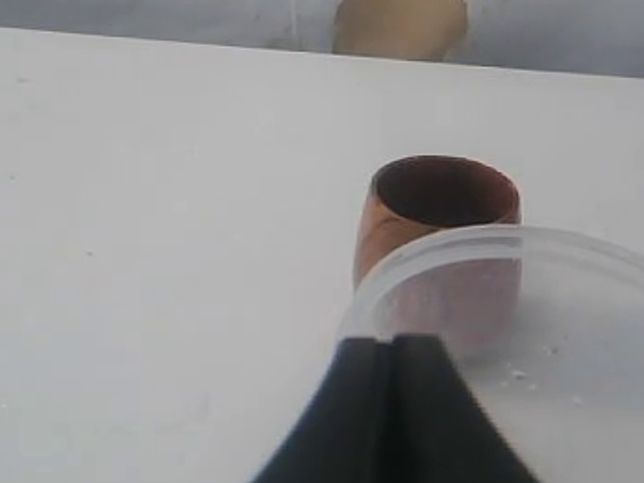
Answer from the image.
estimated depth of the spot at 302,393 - 41.2 centimeters.
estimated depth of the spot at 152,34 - 81.1 centimeters.
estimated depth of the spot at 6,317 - 45.0 centimeters.
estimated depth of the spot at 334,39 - 78.7 centimeters.
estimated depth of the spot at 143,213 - 53.3 centimeters.
